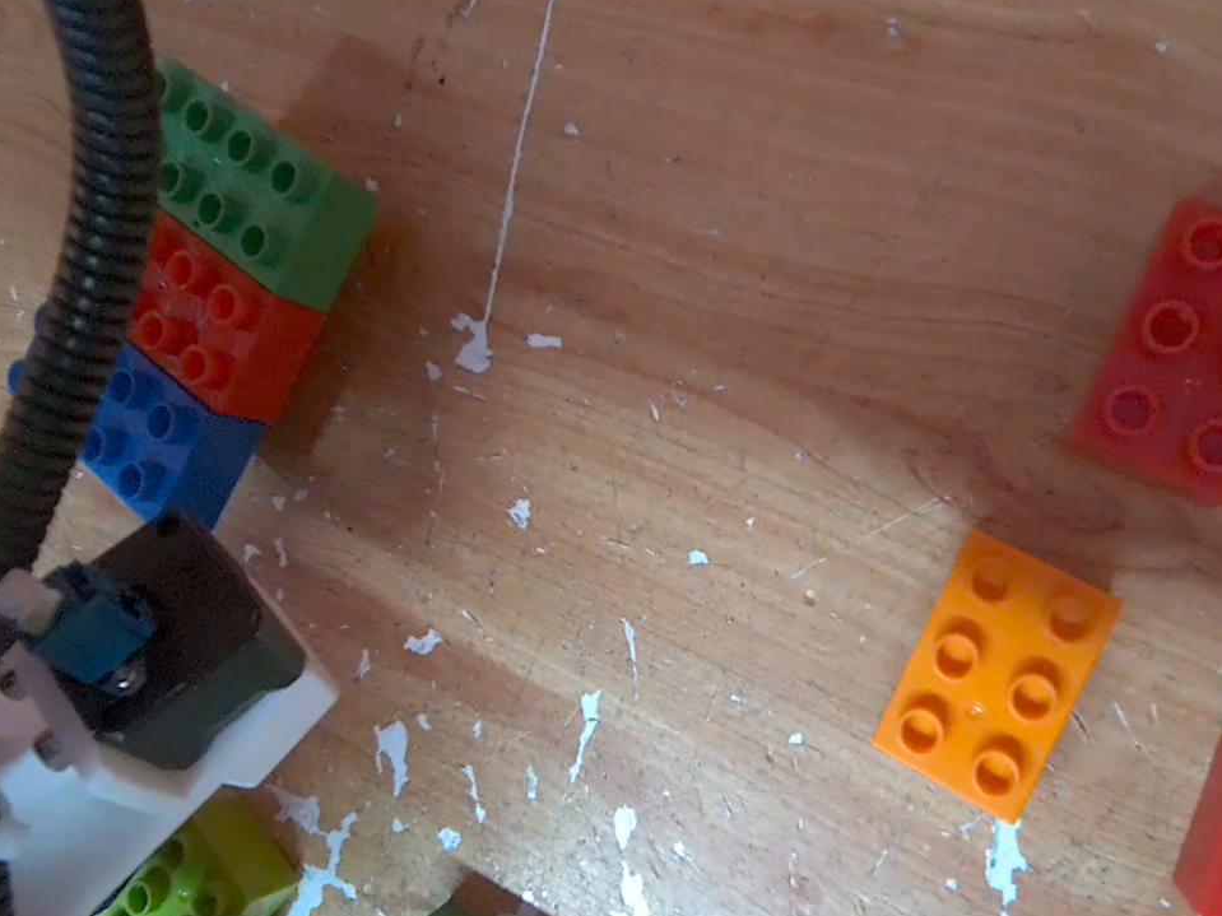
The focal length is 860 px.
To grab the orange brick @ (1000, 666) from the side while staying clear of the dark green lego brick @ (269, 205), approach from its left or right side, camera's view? right
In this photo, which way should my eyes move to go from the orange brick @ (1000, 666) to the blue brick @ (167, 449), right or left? left
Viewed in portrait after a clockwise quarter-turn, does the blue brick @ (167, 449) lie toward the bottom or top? top
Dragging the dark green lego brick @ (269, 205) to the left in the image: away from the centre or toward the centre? away from the centre
